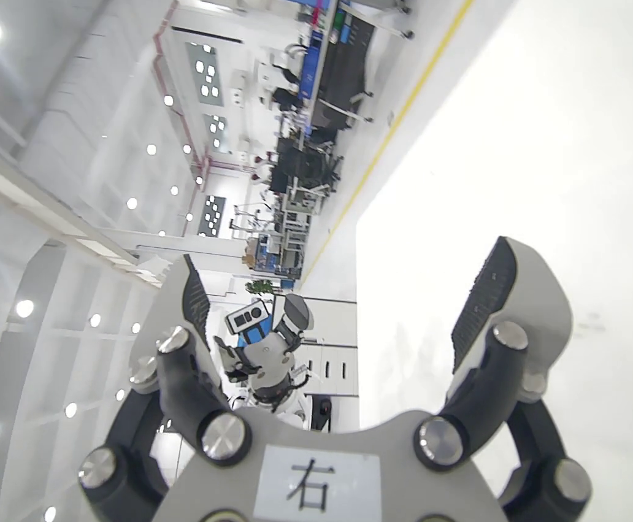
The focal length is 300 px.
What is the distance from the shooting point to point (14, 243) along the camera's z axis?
2.84 meters

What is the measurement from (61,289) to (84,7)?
3.29m

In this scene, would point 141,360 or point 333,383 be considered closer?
point 141,360

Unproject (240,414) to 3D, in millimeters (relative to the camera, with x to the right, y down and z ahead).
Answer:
(-16, 33, 66)

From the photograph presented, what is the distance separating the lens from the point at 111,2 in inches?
118.34

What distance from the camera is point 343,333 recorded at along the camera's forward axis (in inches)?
92.85

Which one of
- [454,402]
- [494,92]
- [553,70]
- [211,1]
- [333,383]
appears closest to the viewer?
[454,402]

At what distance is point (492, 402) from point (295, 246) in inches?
232.40

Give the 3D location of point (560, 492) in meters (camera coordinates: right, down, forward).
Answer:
(0.052, 0.050, 0.060)

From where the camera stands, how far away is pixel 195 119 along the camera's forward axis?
5.95 m

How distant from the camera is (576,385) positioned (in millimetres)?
213

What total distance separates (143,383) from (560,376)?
0.941 ft

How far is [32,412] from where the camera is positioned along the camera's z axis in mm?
3357

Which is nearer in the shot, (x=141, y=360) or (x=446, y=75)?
(x=141, y=360)

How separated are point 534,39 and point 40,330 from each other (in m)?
4.76

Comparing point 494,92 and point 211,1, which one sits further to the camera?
point 211,1

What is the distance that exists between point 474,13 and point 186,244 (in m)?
5.15

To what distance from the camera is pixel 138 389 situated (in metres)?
0.08

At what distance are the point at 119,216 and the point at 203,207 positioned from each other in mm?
2050

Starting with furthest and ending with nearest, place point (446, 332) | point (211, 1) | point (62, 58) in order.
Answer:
point (211, 1), point (62, 58), point (446, 332)

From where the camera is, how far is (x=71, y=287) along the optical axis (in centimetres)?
382.3

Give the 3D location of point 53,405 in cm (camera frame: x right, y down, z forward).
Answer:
(-334.6, 185.0, 370.6)

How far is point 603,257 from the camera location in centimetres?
19.7
